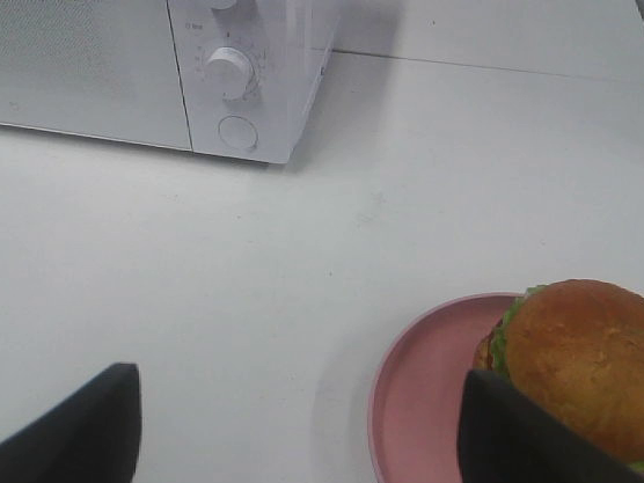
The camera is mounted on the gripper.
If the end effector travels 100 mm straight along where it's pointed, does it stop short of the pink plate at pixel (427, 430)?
yes
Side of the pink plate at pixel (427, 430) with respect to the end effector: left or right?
The pink plate at pixel (427, 430)? right.
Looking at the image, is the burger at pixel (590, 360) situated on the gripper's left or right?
Pretty sure it's right.
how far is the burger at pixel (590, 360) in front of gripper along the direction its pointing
Roughly 140 mm ahead of the tips.
